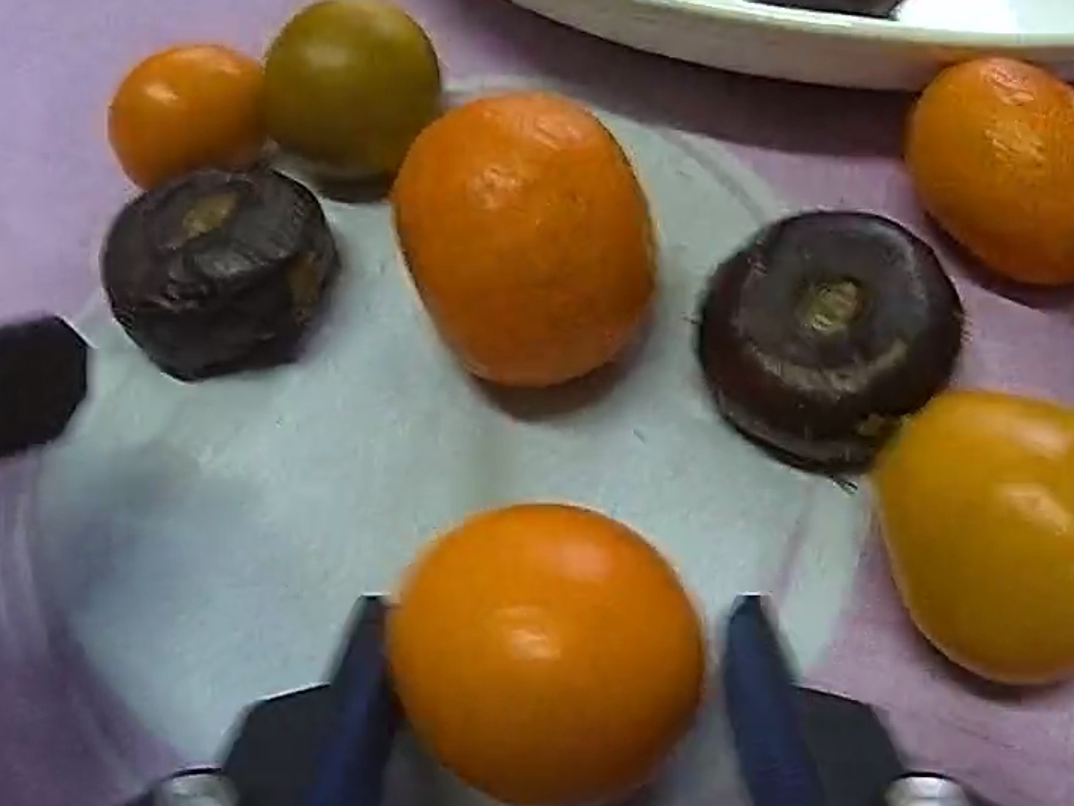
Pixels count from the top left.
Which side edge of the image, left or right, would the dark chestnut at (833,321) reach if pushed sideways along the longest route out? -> Left.
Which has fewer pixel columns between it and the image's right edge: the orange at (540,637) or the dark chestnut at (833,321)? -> The dark chestnut.
